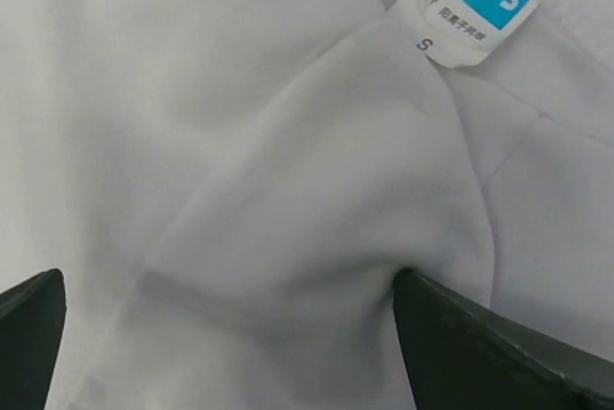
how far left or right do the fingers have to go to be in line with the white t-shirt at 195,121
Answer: left: 0.009 m
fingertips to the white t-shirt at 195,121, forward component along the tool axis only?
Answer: 0.040 m
